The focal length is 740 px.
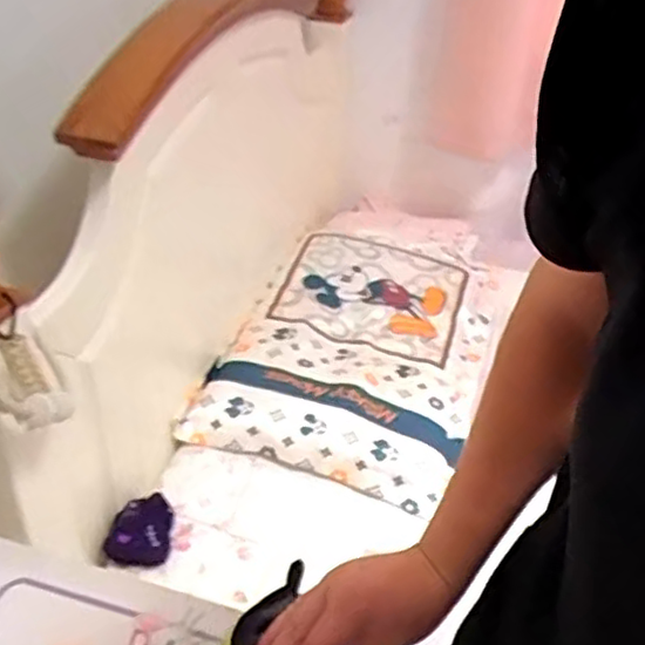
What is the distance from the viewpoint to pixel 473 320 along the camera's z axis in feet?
4.89

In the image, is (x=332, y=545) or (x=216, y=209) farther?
(x=216, y=209)

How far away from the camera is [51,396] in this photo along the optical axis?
0.70 m

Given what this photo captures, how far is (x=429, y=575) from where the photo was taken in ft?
1.80

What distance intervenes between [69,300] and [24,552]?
309mm

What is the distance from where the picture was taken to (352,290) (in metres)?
1.49

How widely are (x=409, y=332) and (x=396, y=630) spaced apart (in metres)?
0.91

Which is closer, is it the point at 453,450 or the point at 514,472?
the point at 514,472

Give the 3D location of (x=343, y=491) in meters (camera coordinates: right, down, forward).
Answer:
(0.031, 0.258, 1.130)

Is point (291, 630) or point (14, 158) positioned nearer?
point (291, 630)

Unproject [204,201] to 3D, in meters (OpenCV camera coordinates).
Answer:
(-0.197, -0.202, 1.245)

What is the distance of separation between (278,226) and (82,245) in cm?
74.7

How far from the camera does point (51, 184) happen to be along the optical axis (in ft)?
3.36

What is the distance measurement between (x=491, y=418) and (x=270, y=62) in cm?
97.9

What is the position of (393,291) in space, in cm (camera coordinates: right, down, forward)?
(14.4, -6.3, 151.3)

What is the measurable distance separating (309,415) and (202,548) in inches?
10.45

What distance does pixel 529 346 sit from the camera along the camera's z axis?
50.8 cm

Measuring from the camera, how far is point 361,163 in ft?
6.08

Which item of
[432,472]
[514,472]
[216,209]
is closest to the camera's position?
[514,472]

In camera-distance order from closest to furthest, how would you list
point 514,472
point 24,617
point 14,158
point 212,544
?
1. point 514,472
2. point 24,617
3. point 14,158
4. point 212,544

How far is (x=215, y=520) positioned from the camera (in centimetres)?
106.9

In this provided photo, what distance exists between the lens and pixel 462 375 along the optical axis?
1345 mm

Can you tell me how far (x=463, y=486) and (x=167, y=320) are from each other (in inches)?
30.73
